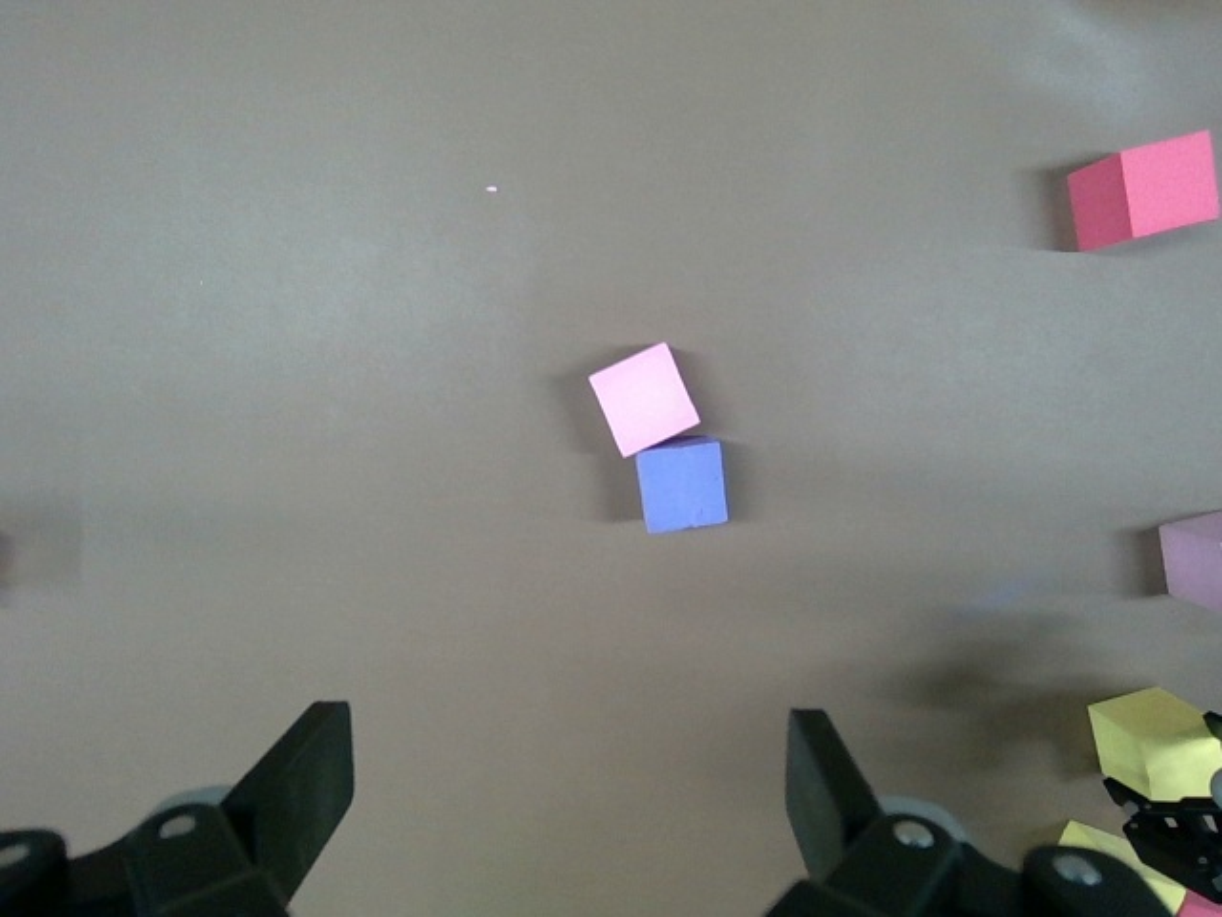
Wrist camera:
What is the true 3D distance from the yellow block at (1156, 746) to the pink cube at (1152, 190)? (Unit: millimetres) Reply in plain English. It's about 406mm.
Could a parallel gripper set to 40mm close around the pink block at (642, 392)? nope
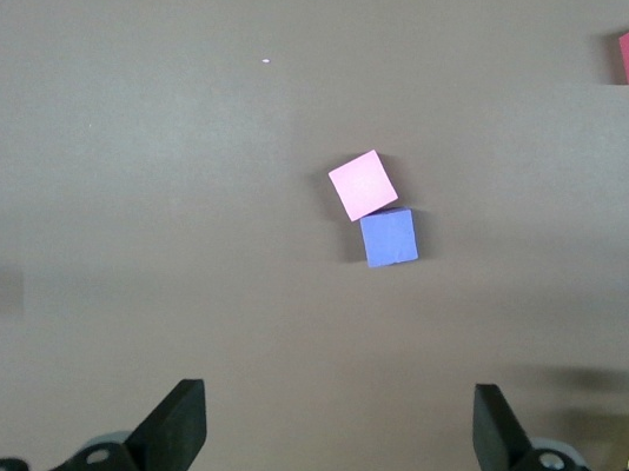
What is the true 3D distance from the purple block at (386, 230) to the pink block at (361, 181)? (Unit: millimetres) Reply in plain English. It's about 63mm.
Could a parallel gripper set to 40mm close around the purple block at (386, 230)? nope
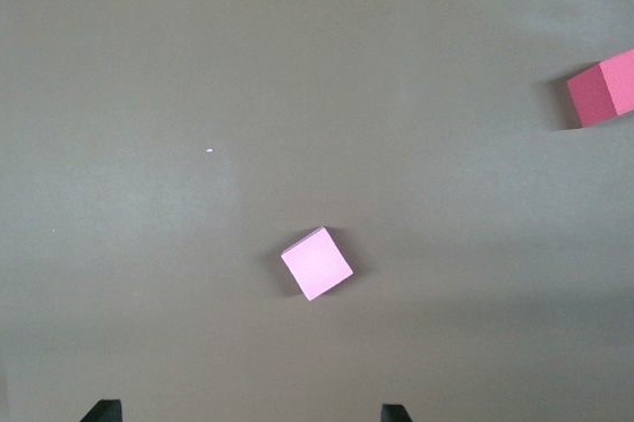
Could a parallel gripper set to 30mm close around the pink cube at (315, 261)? nope
